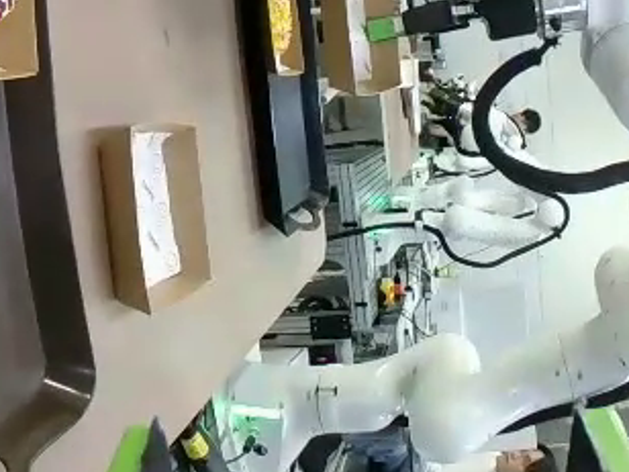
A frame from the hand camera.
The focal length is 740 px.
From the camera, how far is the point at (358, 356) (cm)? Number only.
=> 289.5
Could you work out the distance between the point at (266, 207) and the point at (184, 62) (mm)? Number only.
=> 268
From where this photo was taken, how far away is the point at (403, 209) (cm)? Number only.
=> 293.0
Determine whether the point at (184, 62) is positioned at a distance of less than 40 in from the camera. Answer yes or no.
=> yes
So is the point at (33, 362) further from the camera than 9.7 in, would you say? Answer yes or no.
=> yes
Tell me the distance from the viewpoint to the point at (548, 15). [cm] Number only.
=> 70.8
